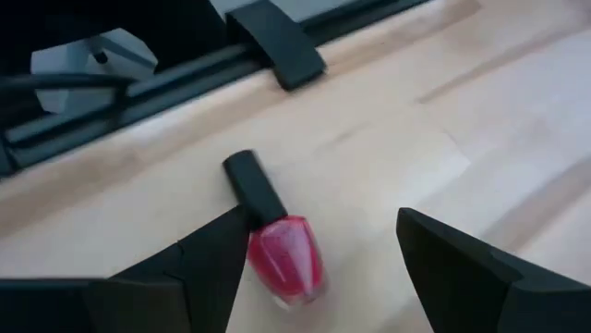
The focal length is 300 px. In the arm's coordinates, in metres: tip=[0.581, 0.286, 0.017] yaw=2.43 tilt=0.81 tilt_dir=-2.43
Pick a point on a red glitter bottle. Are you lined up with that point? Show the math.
Red glitter bottle: pixel (276, 246)
Where the gripper would land, going straight down: (313, 232)
Gap right in the picture ≈ -0.017 m
Gap up in the picture ≈ -0.009 m
Picture right, in the arm's axes = (cos(yaw), sin(yaw)) = (cos(2.43), sin(2.43)) = (-0.757, 0.653)
Picture up, in the arm's axes = (-sin(yaw), cos(yaw)) = (-0.653, -0.757)
Move = gap right × picture right + gap up × picture up = -0.017 × (-0.757, 0.653) + (-0.009) × (-0.653, -0.757) = (0.019, -0.004) m
New position = tip + move = (0.581, 0.286) + (0.019, -0.004) = (0.600, 0.282) m
Distance to move = √(0.019² + (-0.004)²) = 0.019 m
Lined up (within 0.02 m)? 0.019 < 0.02, so yes
